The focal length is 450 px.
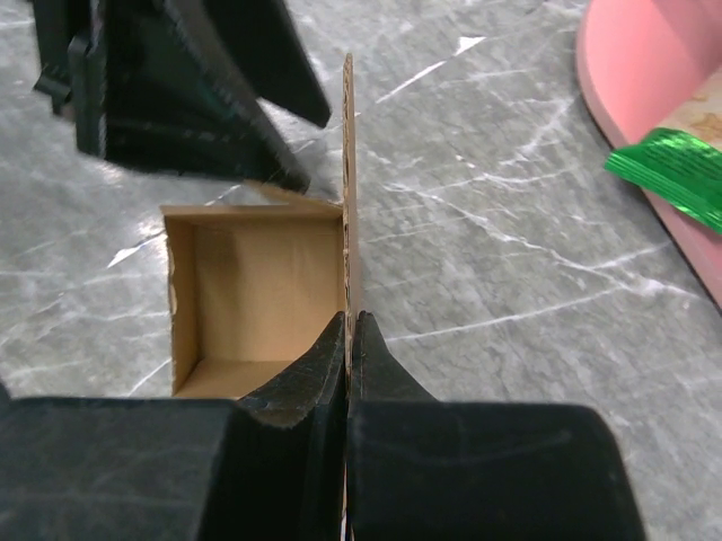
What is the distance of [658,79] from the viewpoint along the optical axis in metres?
0.315

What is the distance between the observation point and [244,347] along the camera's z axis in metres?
0.307

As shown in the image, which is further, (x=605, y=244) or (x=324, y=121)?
(x=605, y=244)

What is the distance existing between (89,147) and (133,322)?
187 mm

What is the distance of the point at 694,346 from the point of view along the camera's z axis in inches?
13.18

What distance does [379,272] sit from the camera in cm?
32.5

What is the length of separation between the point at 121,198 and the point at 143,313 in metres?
0.085

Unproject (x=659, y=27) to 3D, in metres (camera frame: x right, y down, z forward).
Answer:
(0.210, -0.174, 0.317)

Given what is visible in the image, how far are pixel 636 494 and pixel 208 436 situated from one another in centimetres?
39.3

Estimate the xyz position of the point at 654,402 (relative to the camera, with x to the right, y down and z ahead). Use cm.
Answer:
(21.5, 10.2, 33.1)

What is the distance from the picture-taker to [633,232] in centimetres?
33.8

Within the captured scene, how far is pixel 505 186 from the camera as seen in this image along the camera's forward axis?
13.16 inches

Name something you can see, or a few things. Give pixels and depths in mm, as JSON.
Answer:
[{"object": "box", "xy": [254, 293], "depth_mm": 308}]

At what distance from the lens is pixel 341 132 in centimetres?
32.9

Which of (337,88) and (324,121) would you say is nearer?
(324,121)

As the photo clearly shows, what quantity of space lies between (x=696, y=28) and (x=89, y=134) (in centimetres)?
39.4

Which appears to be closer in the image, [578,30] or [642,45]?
[642,45]

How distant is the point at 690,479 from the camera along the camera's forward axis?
1.079ft
